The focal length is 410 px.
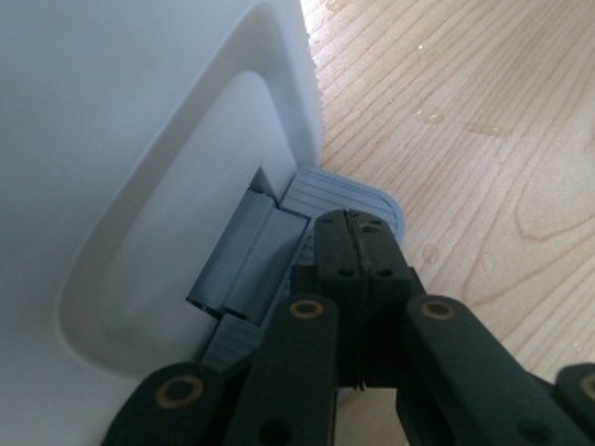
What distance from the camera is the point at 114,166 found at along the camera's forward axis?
61 millimetres

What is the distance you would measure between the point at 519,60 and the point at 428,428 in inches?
5.54

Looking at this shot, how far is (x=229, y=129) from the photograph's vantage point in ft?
0.283

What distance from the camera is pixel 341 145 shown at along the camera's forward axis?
14.6cm

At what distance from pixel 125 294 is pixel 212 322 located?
0.080ft

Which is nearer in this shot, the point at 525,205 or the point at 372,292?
the point at 372,292

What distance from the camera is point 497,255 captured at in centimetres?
11.8

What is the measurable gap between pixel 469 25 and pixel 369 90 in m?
0.051

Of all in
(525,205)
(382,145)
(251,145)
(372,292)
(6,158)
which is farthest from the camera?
(382,145)

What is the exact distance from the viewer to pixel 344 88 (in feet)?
0.520

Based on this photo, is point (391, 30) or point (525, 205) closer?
point (525, 205)

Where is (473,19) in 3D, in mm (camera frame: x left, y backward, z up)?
(-72, -162, 83)

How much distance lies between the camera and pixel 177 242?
8.6cm

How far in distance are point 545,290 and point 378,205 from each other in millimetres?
54

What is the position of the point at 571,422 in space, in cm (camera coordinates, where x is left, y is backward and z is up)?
(-3.2, -4.5, -2.3)

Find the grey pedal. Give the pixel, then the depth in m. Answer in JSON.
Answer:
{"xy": [344, 197], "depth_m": 0.106}

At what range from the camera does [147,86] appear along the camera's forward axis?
2.41 inches

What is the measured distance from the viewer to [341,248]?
0.283 feet
